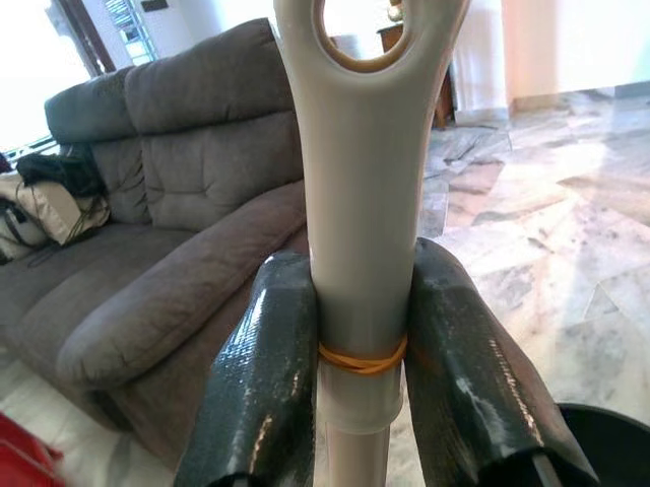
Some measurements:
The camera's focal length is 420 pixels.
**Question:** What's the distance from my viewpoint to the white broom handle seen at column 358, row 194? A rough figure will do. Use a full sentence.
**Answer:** The distance between the lens and the white broom handle seen at column 358, row 194 is 7 cm.

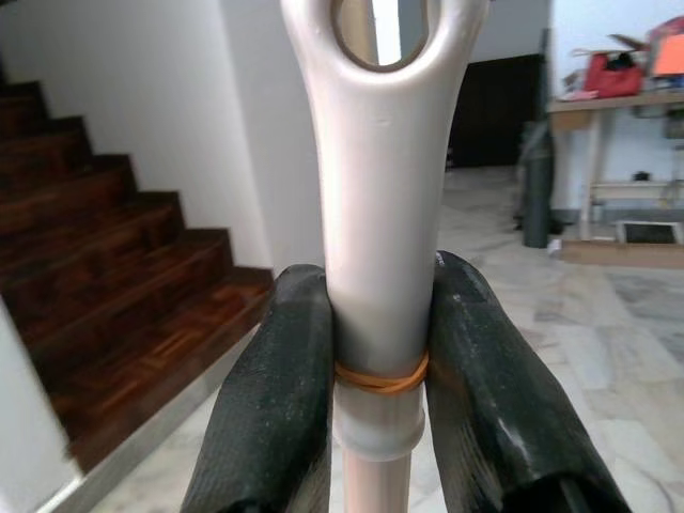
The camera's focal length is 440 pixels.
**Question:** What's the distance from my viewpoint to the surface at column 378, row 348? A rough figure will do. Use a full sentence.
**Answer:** The distance between the lens and the surface at column 378, row 348 is 8 cm.

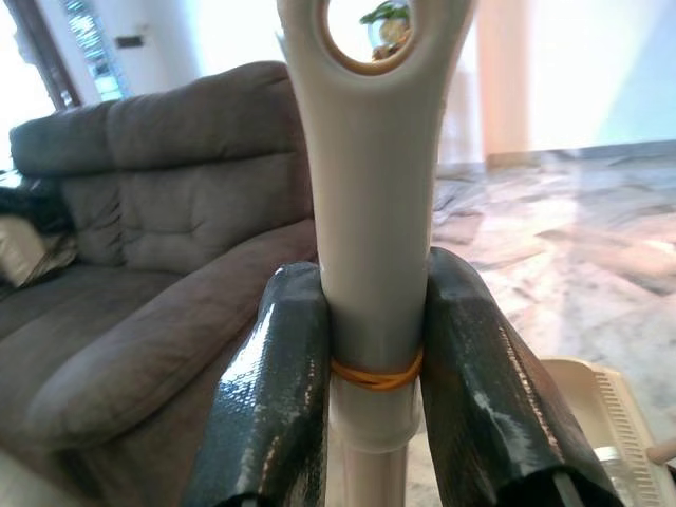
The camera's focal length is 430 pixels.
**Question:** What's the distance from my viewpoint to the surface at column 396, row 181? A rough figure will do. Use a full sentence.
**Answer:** The distance between the lens and the surface at column 396, row 181 is 7 cm.

